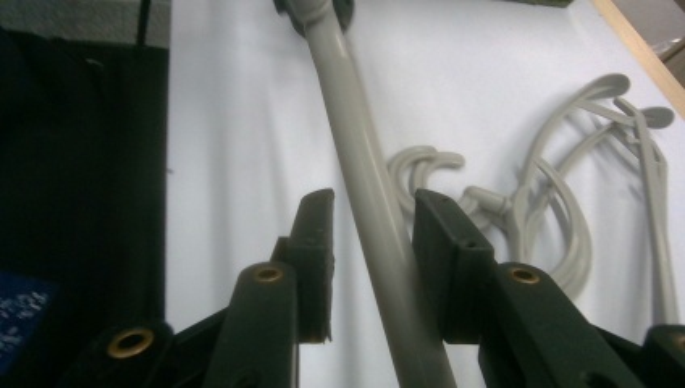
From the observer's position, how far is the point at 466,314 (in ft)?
0.260

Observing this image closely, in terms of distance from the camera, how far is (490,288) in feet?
0.236

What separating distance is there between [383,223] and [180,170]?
0.163m

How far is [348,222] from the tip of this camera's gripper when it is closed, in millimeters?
112

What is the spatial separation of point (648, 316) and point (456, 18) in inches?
12.11

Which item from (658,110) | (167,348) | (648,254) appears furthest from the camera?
(658,110)

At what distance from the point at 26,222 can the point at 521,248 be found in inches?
11.78

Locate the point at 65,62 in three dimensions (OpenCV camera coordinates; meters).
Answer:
(-0.214, -0.102, 0.270)

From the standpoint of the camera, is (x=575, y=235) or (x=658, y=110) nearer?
(x=575, y=235)

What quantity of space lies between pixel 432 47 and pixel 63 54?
31.0 cm

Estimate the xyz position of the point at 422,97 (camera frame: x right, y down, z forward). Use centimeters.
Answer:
(6.8, -8.1, 29.5)

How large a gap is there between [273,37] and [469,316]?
27.2cm

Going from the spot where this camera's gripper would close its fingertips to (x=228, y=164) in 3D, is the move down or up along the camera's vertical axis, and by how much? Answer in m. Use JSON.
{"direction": "up", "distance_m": 0.026}

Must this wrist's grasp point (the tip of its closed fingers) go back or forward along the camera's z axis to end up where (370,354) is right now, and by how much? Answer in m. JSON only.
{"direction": "forward", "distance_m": 0.078}

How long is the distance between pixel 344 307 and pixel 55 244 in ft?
0.560

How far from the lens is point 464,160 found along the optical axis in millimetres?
266

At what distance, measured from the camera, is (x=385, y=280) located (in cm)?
9.2

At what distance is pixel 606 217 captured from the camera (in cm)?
27.9

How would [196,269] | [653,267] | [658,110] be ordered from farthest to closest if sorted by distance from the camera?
[658,110] → [653,267] → [196,269]

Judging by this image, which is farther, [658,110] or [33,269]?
[658,110]

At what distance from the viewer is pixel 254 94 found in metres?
0.255

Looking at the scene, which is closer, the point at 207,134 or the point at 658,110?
the point at 207,134

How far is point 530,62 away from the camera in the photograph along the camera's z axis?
1.172 feet

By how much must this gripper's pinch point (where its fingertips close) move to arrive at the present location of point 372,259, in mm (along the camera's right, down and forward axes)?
(-1, 11, -17)

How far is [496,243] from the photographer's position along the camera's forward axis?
0.793 ft

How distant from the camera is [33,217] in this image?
0.199 metres

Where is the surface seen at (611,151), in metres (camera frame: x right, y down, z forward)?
(0.248, -0.039, 0.321)
